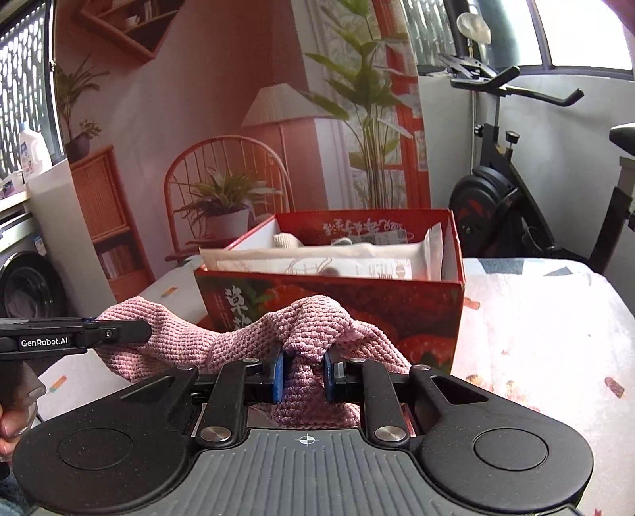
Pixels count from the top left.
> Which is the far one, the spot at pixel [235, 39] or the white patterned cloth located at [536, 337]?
spot at pixel [235, 39]
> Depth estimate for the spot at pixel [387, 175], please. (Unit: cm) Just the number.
94.2
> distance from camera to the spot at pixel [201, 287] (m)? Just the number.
0.363
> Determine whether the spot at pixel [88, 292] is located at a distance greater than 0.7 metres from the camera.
yes
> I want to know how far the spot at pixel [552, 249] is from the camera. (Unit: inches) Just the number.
21.8
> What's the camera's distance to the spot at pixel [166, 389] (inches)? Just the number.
3.1
